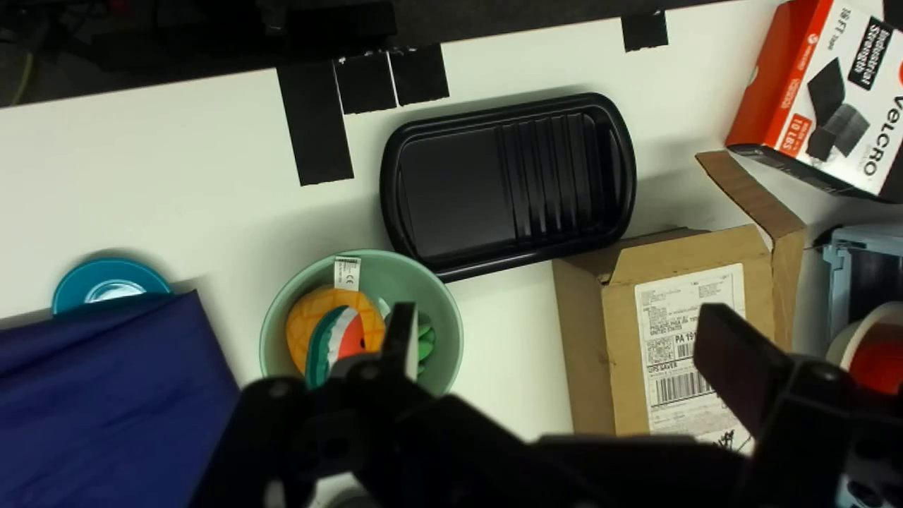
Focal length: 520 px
Edge to edge, the black tray spans 0.152 m.
The z-distance from the camera to the black tray is 0.514 m.
The estimated length of the black tray is 0.255 m.
